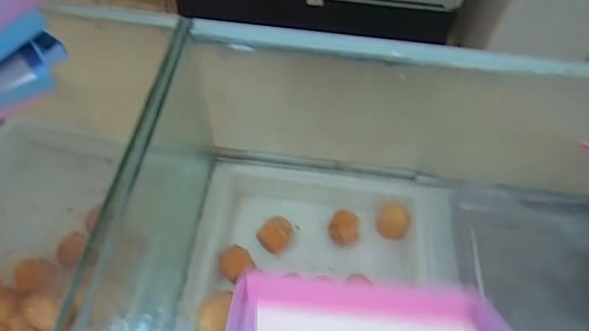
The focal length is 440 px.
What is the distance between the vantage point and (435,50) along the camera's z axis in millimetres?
642

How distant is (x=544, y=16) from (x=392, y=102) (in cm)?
149.5

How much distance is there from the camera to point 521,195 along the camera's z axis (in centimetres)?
80.2

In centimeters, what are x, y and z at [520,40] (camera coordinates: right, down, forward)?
(109.7, -60.9, 211.6)

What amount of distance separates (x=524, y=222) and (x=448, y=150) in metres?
0.189

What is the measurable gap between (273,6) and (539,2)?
47.40 inches

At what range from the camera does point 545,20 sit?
196.5 centimetres

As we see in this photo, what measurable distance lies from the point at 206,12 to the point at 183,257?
4.987 ft

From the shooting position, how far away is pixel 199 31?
63.4 centimetres

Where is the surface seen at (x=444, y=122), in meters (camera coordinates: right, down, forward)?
(0.288, -0.083, 0.839)

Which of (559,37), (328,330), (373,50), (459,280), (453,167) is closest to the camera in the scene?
(328,330)

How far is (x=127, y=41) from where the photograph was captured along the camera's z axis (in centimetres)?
97.5

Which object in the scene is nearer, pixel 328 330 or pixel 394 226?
pixel 328 330

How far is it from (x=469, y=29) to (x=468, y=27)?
0.043 feet

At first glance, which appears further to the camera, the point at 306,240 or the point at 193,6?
the point at 193,6

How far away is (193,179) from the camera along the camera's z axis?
821 mm

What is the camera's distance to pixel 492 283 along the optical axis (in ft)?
2.535

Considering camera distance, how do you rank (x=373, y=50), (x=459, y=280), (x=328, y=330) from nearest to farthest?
(x=328, y=330), (x=373, y=50), (x=459, y=280)

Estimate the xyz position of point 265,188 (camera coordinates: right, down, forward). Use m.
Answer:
(-0.056, 0.046, 0.858)

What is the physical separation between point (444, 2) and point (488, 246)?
3.964ft

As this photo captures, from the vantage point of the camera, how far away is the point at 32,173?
2.852 feet

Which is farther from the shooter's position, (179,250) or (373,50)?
(179,250)

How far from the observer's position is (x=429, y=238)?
79.5cm
